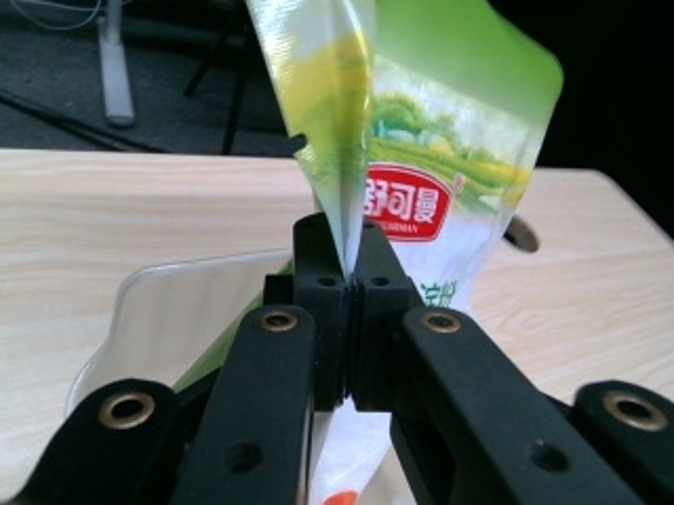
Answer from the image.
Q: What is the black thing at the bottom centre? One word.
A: Gripper
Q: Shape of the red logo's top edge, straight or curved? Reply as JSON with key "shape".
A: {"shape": "curved"}
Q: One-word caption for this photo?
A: Gripping
Q: Estimate how far from the lens the spot at (163, 304) is. In cm, please. Reply in plain English.
A: Looking through the camera, the spot at (163, 304) is about 15.2 cm away.
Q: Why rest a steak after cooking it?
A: To keep it juicy
